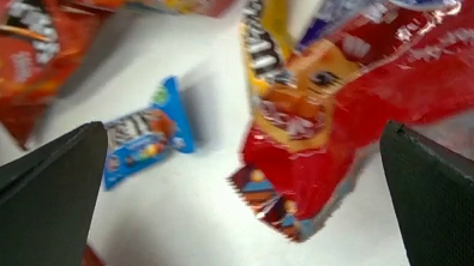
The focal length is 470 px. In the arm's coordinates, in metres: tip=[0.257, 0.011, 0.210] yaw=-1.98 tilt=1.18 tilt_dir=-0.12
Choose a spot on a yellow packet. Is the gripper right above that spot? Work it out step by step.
Yellow packet: at (265, 40)
Going straight down, the gripper lands at: (334, 134)
Error right in the picture ≈ -0.085 m
Error up in the picture ≈ 0.074 m
Picture right, in the arm's axes = (cos(yaw), sin(yaw)) = (cos(-1.98), sin(-1.98)) = (-0.398, -0.917)
Picture up, in the arm's axes = (-sin(yaw), cos(yaw)) = (0.917, -0.398)
Move = error right × picture right + error up × picture up = -0.085 × (-0.398, -0.917) + 0.074 × (0.917, -0.398) = (0.102, 0.048) m
New position = tip + move = (0.257, 0.011) + (0.102, 0.048) = (0.359, 0.059) m
Length of the move = √(0.102² + 0.048²) = 0.113 m
Lined up (within 0.02 m)? 0.113 ≥ 0.02, so no
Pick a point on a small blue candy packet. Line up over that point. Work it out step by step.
Small blue candy packet: at (143, 135)
Going straight down, the gripper lands at: (334, 134)
Error right in the picture ≈ -0.225 m
Error up in the picture ≈ 0.014 m
Picture right, in the arm's axes = (cos(yaw), sin(yaw)) = (cos(-1.98), sin(-1.98)) = (-0.398, -0.917)
Picture up, in the arm's axes = (-sin(yaw), cos(yaw)) = (0.917, -0.398)
Move = error right × picture right + error up × picture up = -0.225 × (-0.398, -0.917) + 0.014 × (0.917, -0.398) = (0.102, 0.201) m
New position = tip + move = (0.257, 0.011) + (0.102, 0.201) = (0.359, 0.212) m
Length of the move = √(0.102² + 0.201²) = 0.225 m
Lined up to begin with (within 0.02 m)? 0.225 ≥ 0.02, so no
